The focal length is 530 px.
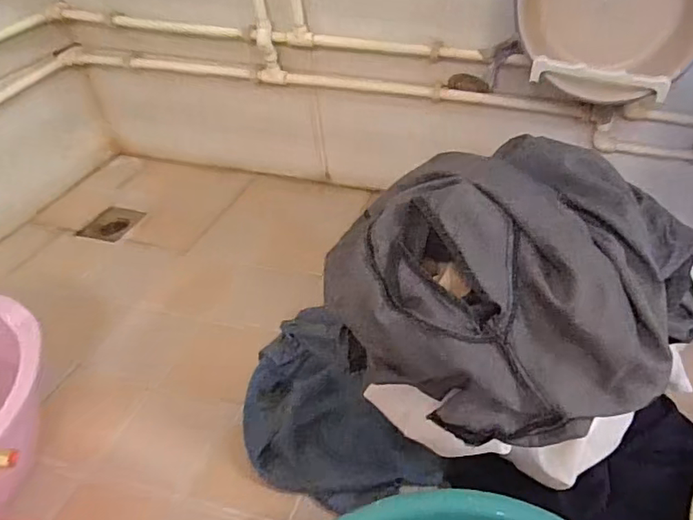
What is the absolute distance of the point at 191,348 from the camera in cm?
93.3

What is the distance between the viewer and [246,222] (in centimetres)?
122.1

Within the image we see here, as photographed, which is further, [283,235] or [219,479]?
[283,235]

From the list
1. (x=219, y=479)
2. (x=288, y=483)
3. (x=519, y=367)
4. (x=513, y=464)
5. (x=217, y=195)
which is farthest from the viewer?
(x=217, y=195)

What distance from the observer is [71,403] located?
0.90 metres

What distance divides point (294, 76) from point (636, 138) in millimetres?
720

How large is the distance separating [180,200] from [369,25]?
0.59 m

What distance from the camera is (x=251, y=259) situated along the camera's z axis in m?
1.10

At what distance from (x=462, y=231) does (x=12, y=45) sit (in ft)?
3.77

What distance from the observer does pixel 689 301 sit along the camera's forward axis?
1.822 ft

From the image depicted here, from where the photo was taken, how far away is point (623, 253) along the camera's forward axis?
0.51 meters

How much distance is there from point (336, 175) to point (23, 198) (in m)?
0.67

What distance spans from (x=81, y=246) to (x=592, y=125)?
1.10 meters

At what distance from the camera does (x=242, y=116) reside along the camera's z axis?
4.330 ft

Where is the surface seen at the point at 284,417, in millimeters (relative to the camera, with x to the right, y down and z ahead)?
(-79, 217, 777)

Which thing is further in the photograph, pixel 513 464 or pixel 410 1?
pixel 410 1

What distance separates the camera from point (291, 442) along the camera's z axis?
76.0 cm

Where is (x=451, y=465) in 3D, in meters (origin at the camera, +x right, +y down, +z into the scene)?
(0.140, 0.267, 0.698)

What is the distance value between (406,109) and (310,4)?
0.28 metres

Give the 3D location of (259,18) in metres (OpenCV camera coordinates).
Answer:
(-0.168, -0.483, 1.087)

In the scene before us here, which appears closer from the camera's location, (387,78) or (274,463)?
(274,463)

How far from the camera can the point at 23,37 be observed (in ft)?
4.08

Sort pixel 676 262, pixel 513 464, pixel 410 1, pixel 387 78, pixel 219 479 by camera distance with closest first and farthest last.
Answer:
pixel 676 262
pixel 513 464
pixel 219 479
pixel 410 1
pixel 387 78
